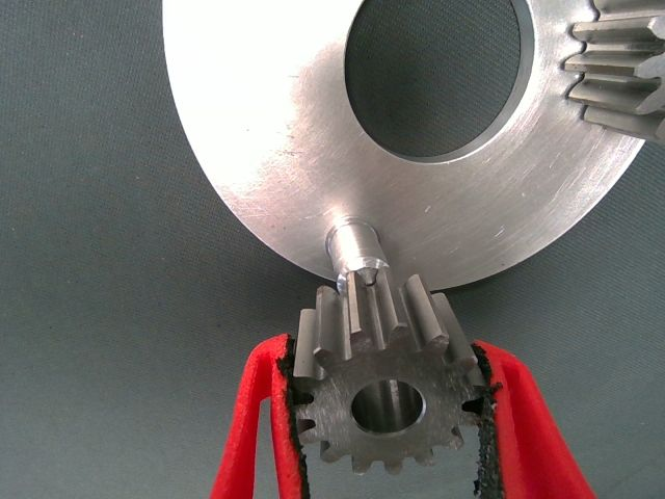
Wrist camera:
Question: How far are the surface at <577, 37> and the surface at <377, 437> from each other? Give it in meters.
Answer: 0.107

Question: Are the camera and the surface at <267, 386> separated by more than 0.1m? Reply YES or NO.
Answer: NO

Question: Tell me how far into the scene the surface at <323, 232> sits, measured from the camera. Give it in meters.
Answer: 0.119

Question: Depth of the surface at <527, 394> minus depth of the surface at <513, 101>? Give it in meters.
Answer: -0.034

